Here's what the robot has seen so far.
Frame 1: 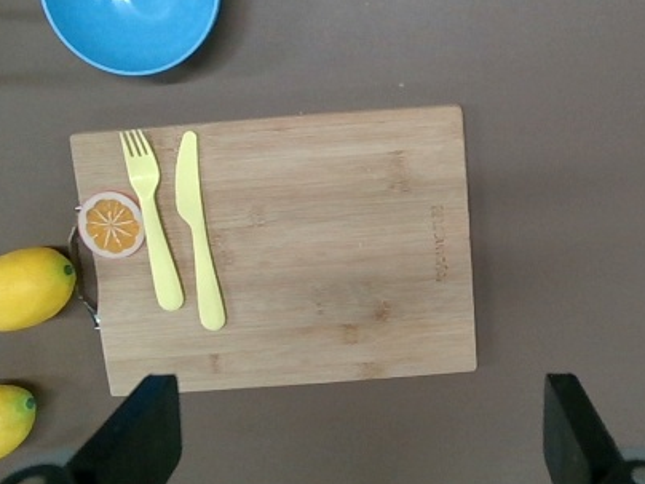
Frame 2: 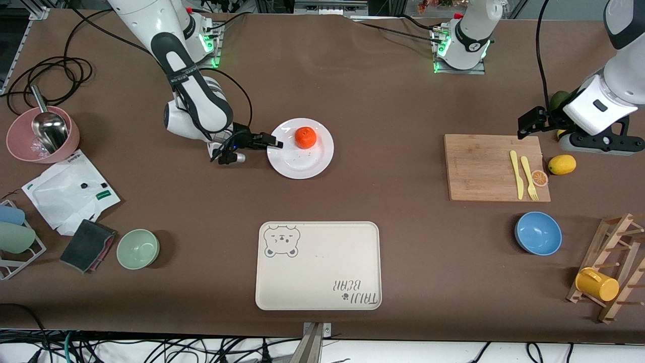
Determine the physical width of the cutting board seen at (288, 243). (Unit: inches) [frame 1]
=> about 12.8 inches
